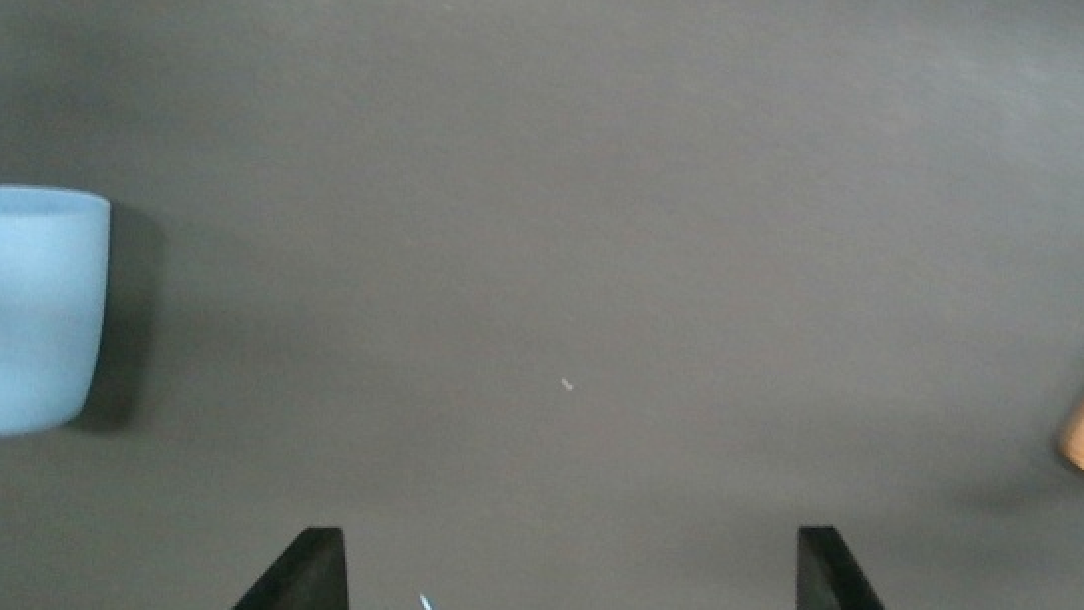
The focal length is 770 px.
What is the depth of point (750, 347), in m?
0.426
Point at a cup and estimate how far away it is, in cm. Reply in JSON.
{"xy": [36, 240], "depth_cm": 35.6}
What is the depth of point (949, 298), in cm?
42.9
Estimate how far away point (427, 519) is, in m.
0.429
